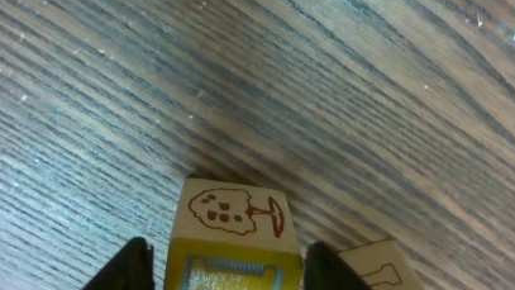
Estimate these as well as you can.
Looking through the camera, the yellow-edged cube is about 9 centimetres away.
